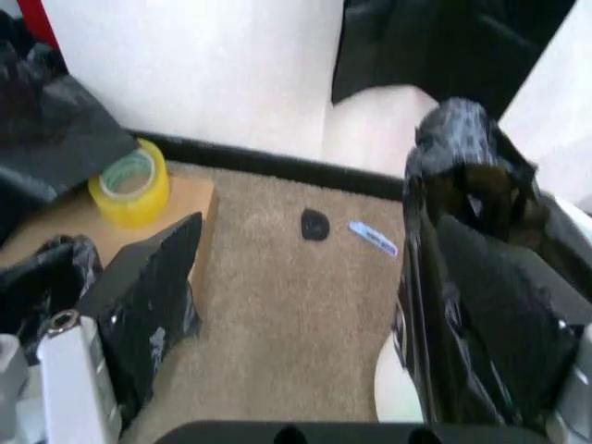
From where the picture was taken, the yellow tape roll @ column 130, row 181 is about 20.5 in away.
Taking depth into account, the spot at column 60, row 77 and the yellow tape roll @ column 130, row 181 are 8.6 in apart.
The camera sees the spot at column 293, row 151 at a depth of 25.1 in.
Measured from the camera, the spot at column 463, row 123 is 10.9 in away.
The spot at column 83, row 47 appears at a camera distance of 20.7 in.
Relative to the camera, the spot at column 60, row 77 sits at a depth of 22.0 in.
